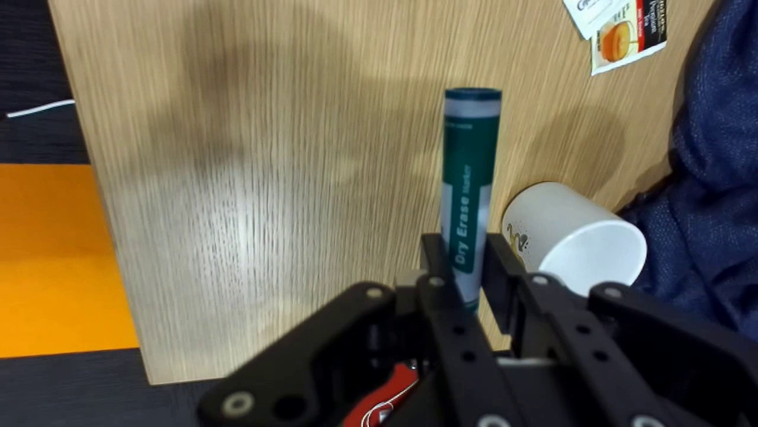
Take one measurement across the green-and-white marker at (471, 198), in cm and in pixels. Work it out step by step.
True size: about 1.6 cm
Edges: (442, 196), (490, 200)
Size in pixels = sqrt((490 - 442)^2 + (200 - 196)^2) = 48 px
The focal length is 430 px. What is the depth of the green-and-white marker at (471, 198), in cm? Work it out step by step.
Depth = focal length * true size / size in pixels = 430 * 1.6 / 48 = 14.3 cm
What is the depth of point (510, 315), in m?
0.137
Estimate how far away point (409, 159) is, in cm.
35.5
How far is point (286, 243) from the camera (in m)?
0.375
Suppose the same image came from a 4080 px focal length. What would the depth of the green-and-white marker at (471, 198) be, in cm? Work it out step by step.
Depth = focal length * true size / size in pixels = 4080 * 1.6 / 48 = 136.0 cm
